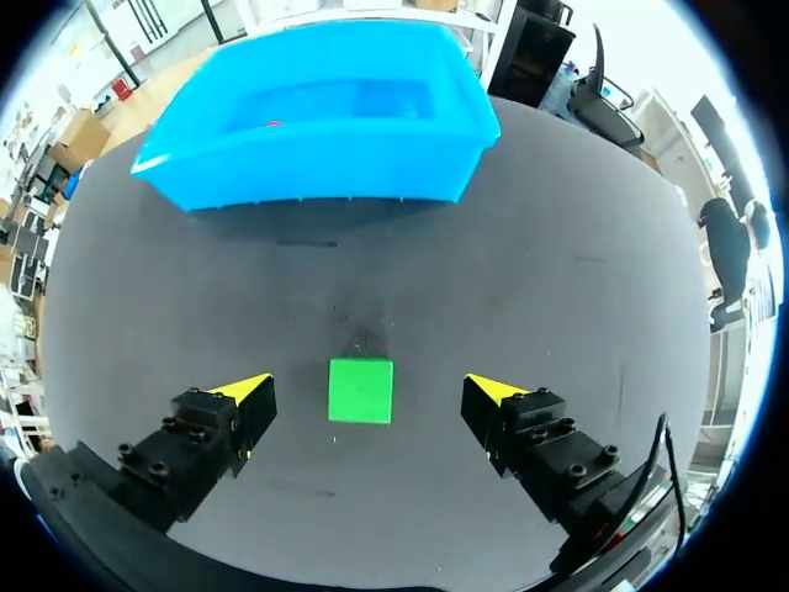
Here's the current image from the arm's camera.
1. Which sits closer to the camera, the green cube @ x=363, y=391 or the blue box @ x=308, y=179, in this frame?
the green cube
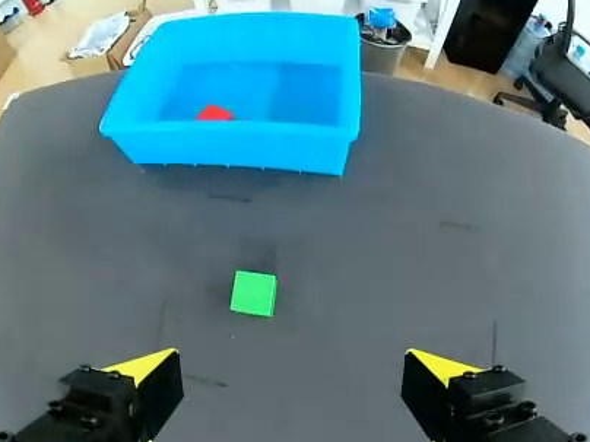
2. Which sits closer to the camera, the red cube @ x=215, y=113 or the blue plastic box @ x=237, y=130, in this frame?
the blue plastic box
